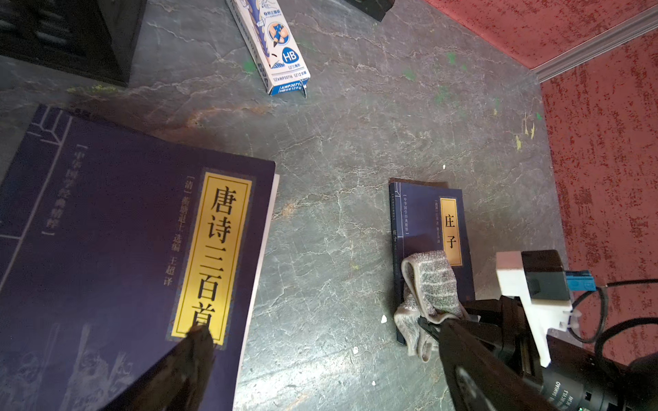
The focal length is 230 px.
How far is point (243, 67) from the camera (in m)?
0.233
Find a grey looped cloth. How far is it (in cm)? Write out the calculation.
Location: (430, 283)
Edges: (393, 315), (457, 297)
Span in pixels = sqrt((457 - 393)**2 + (315 - 297)**2) = 66 px
Physical span ~ 7.4 cm
Distance = focal length * physical span / span in pixels = 230 * 7.4 / 66 = 25.8 cm
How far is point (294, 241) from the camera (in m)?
0.236
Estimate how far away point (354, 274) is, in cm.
26.6
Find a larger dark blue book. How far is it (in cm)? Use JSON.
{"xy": [135, 219], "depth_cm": 13.4}
